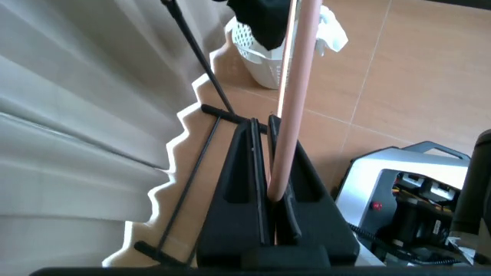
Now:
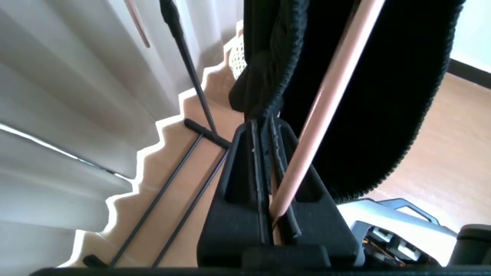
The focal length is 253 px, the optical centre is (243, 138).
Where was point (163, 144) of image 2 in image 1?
[187, 133]
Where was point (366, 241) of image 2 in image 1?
[396, 189]
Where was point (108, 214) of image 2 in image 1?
[151, 205]
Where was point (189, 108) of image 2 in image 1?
[204, 94]
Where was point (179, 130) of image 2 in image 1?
[199, 117]
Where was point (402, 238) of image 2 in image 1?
[434, 180]
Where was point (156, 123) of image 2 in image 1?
[178, 114]
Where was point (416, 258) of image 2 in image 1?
[451, 198]
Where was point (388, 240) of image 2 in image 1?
[420, 185]
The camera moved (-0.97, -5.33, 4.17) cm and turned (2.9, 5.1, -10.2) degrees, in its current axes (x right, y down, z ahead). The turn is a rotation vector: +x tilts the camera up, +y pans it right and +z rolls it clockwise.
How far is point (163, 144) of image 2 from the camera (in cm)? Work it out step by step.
In image 1: (187, 133)
Lens distortion: small
Corrected for the turn = (187, 133) rotated by (-2.9, -5.1, 10.2) degrees = (164, 134)
Parallax in y = 134 - 144 = -10 px
Pixels from centre = 134 - 138 = -4 px
Depth = (focal length * move down - pixels from centre * move ahead) / parallax = (253 * (-5.33) - (-4) * 4.17) / (-10) = (-1348.49 - (-16.68)) / (-10) = -1331.81 / (-10) = 133.2 cm
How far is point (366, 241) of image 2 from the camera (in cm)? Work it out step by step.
In image 1: (396, 189)
Lens distortion: small
Corrected for the turn = (396, 189) rotated by (-2.9, -5.1, 10.2) degrees = (357, 223)
Parallax in y = 223 - 241 = -18 px
Pixels from centre = 223 - 138 = 85 px
Depth = (focal length * move down - pixels from centre * move ahead) / parallax = (253 * (-5.33) - 85 * 4.17) / (-18) = (-1348.49 - 354.45) / (-18) = -1702.94 / (-18) = 94.6 cm
